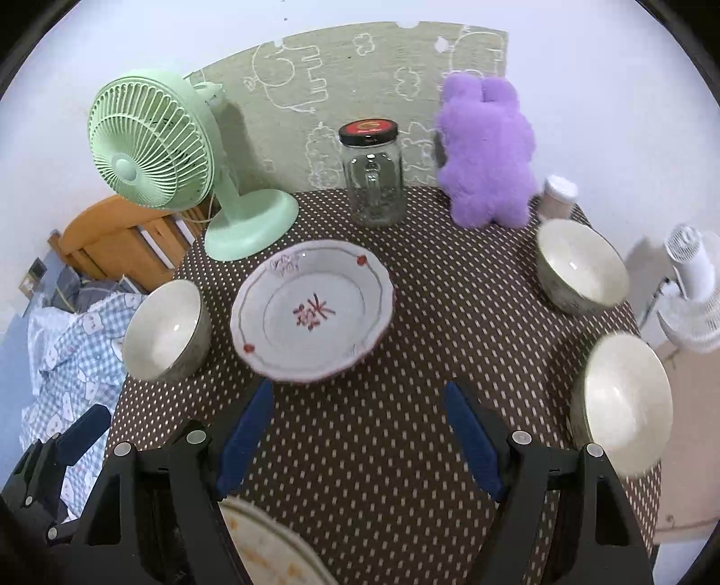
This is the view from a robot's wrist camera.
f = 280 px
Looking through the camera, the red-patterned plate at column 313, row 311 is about 30.0 centimetres away.
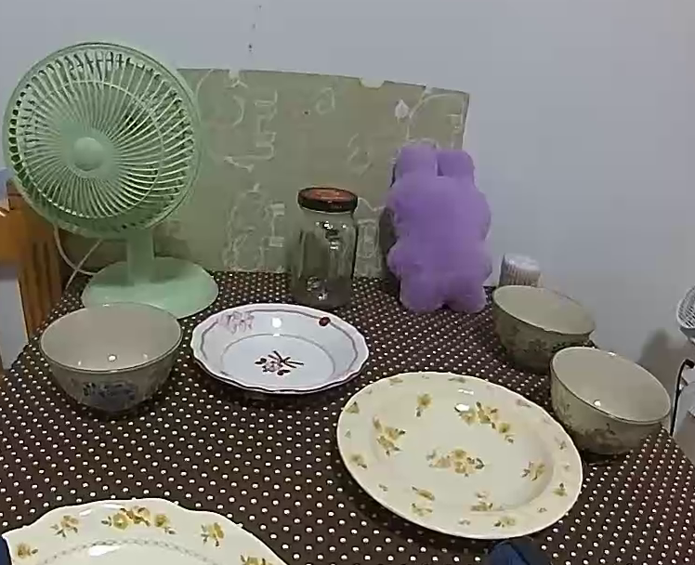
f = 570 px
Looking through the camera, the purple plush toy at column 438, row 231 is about 71.8 centimetres away.
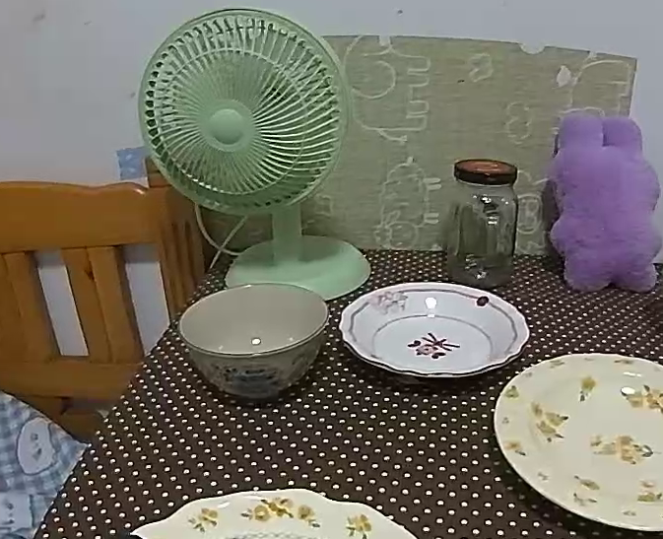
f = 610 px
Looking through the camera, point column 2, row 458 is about 79.3 centimetres away.
